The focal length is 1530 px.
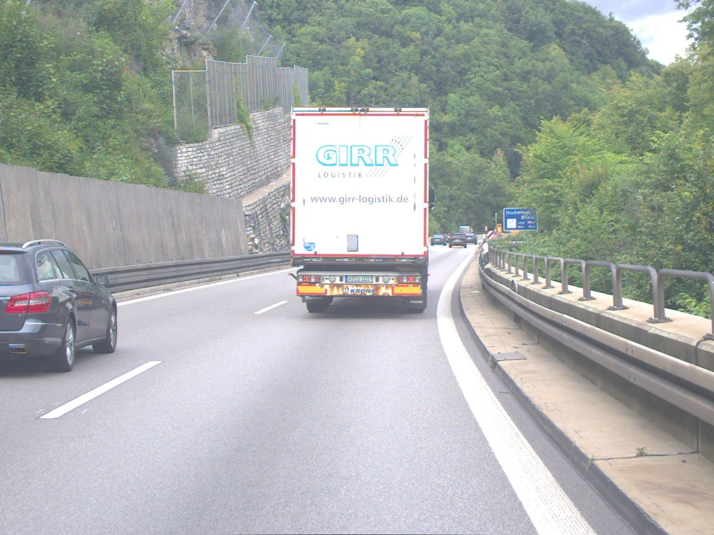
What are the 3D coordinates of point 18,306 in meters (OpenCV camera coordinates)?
(-3.36, 0.39, 15.17)

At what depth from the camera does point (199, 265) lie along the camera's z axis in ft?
157

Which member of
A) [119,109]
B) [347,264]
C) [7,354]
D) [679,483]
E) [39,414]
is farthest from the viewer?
[119,109]

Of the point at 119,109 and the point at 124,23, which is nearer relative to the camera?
the point at 119,109

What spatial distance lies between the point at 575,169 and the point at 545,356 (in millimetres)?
58113

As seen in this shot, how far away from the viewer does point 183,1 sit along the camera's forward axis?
7247cm

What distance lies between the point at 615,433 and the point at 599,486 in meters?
1.68

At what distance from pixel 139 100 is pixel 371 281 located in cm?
3224

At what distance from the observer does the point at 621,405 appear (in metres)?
12.6

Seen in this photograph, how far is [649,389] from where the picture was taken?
1095 cm

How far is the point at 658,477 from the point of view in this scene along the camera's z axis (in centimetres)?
899

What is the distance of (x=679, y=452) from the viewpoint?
392 inches

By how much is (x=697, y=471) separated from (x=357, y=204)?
18461mm

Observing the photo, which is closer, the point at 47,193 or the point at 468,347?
the point at 468,347

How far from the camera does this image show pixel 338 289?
27571 millimetres

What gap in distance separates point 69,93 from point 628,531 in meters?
45.9

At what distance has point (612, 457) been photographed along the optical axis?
9.91 metres

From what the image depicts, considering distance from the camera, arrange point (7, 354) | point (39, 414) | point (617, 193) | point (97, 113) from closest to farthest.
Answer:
point (39, 414), point (7, 354), point (97, 113), point (617, 193)

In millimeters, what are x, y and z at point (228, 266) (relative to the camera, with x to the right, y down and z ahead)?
(-4437, -46, 52816)

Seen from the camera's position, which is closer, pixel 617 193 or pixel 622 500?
pixel 622 500

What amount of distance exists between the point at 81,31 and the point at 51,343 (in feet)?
162

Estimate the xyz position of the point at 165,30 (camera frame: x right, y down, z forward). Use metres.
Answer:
(-9.00, -11.07, 71.68)

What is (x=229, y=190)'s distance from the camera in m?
66.0
